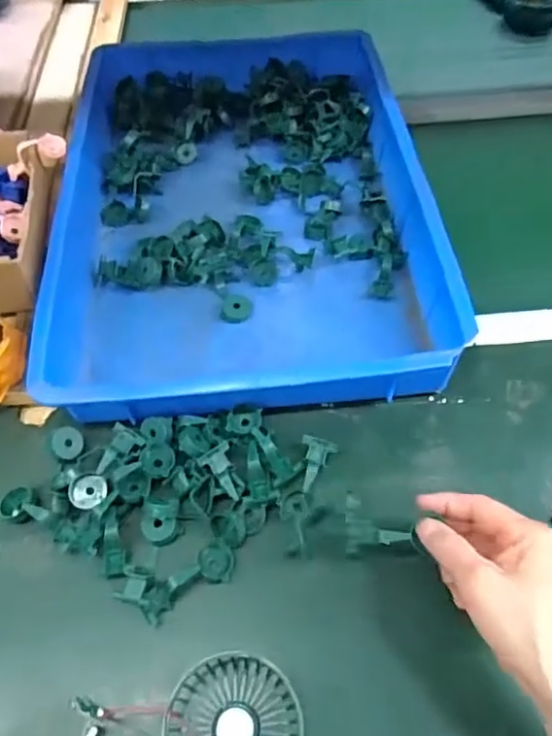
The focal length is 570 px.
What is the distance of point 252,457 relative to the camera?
0.459 metres

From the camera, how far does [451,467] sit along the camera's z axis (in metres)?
0.483

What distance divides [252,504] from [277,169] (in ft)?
1.327

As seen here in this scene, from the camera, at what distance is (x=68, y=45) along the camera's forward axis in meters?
0.879

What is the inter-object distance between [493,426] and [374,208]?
0.896 ft

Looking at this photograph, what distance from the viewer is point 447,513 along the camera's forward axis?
0.398 metres

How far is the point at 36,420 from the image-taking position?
1.679ft

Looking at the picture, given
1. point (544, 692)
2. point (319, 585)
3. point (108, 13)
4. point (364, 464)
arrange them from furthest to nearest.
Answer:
1. point (108, 13)
2. point (364, 464)
3. point (319, 585)
4. point (544, 692)

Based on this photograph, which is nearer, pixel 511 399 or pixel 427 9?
pixel 511 399

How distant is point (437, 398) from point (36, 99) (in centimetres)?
66.7

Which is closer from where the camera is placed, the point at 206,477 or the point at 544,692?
the point at 544,692

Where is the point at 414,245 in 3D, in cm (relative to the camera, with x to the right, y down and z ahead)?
(14.1, -12.5, 57.8)

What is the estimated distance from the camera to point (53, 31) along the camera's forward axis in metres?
0.885

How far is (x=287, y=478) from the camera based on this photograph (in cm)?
46.6

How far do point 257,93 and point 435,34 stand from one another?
45.8cm

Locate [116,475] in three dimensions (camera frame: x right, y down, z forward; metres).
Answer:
(-0.128, 0.086, 0.453)

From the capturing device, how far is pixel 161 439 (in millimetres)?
478

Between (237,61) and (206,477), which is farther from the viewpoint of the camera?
(237,61)

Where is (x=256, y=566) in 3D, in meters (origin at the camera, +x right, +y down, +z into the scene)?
(-0.016, 0.157, 0.447)

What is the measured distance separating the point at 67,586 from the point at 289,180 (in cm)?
48.1

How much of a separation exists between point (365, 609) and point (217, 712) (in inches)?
4.98

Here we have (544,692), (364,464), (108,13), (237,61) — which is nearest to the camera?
(544,692)

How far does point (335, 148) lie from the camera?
68.7cm
